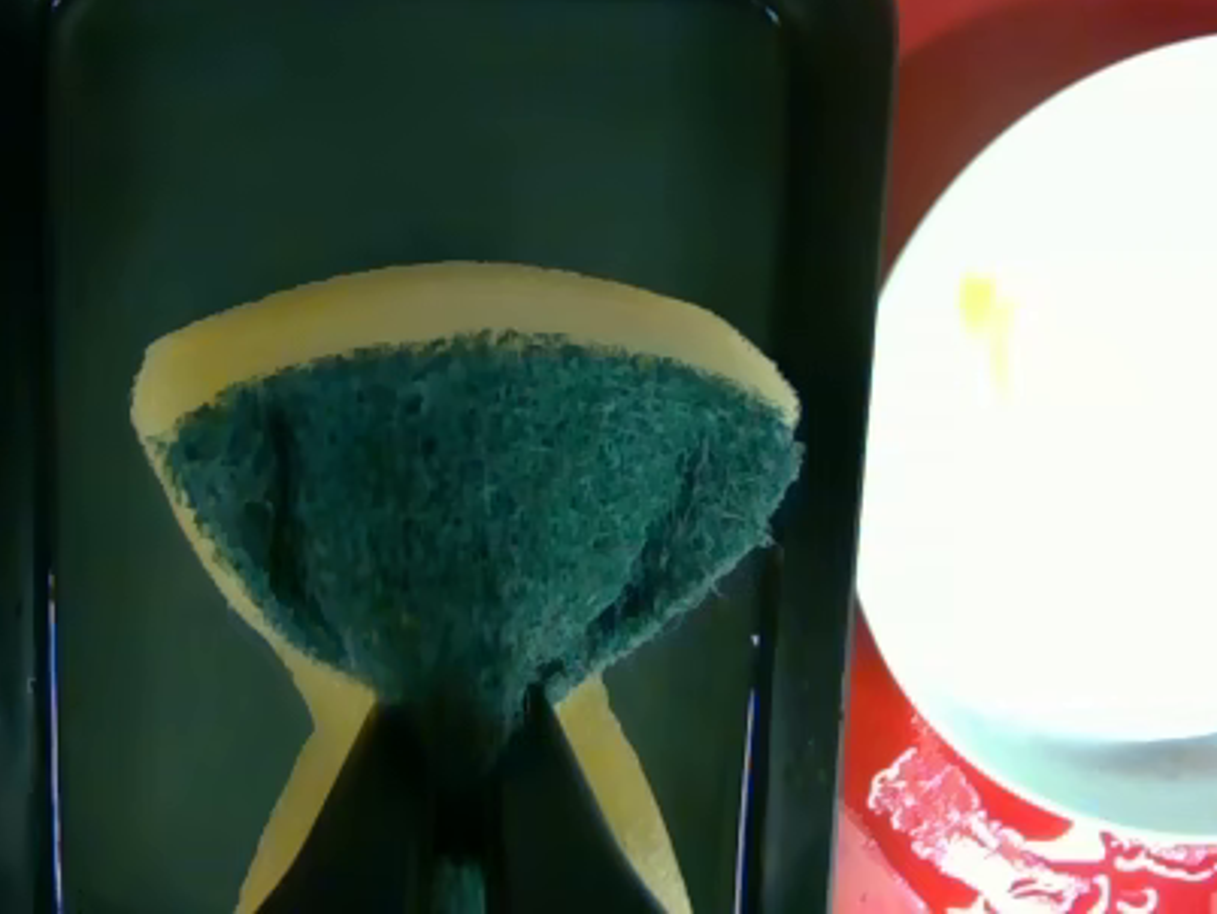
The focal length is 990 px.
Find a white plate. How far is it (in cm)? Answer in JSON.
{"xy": [1151, 519], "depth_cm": 24.4}
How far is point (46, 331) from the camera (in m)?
0.229
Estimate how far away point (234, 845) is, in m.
0.246
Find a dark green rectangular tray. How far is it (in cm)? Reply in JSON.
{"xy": [283, 86], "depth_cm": 22.7}
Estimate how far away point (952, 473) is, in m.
0.241
